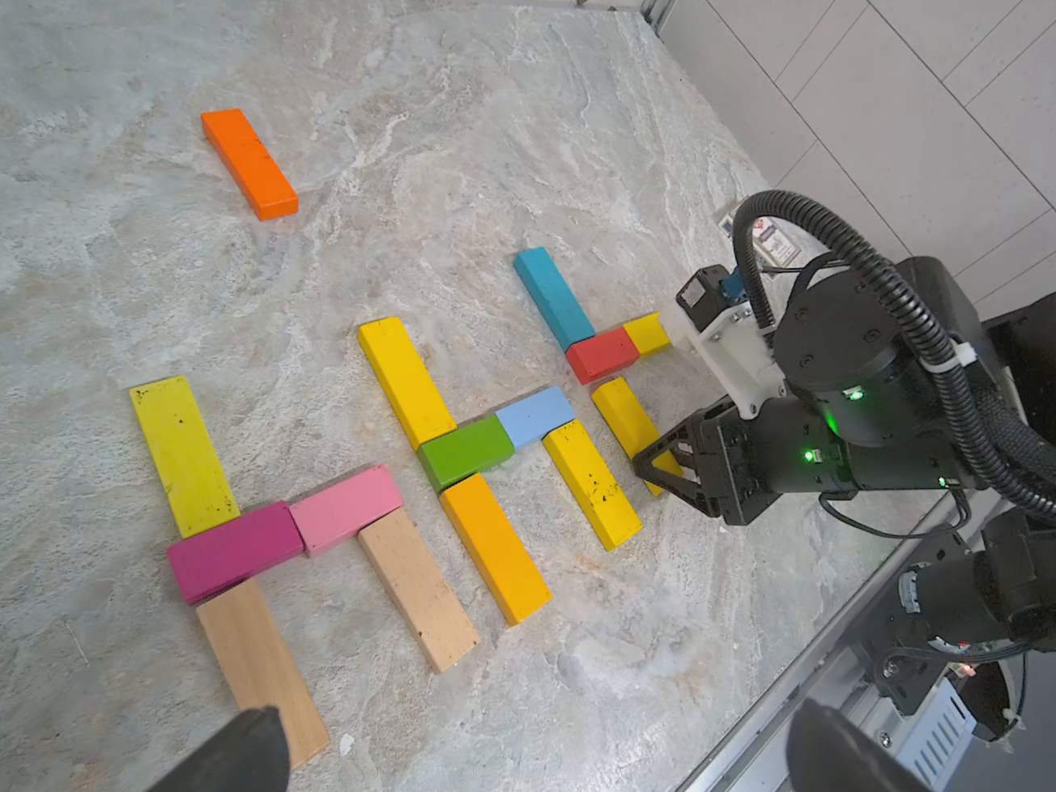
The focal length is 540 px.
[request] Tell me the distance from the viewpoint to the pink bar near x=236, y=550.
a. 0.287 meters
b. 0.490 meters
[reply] a
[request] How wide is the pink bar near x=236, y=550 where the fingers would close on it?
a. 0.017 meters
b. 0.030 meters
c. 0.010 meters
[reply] b
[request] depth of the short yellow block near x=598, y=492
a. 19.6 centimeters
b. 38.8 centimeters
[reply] b
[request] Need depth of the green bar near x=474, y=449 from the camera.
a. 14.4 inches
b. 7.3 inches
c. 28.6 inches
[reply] a
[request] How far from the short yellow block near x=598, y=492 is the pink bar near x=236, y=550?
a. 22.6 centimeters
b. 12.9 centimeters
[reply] a
